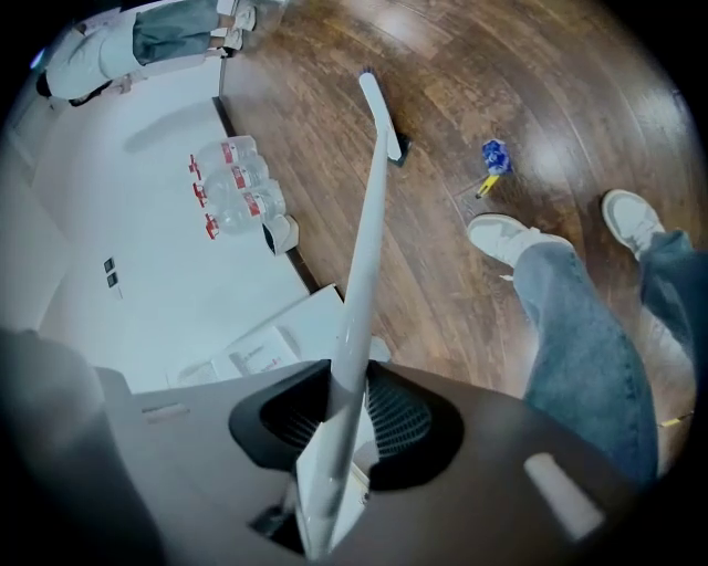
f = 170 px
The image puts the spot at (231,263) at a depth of 99.9 cm.
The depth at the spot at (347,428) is 7.5 cm.
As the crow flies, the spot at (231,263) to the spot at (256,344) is 58.3 cm.
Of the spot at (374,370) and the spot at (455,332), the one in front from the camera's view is the spot at (374,370).
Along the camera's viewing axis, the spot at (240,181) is 91.0 cm out.
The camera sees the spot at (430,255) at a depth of 49.9 cm.
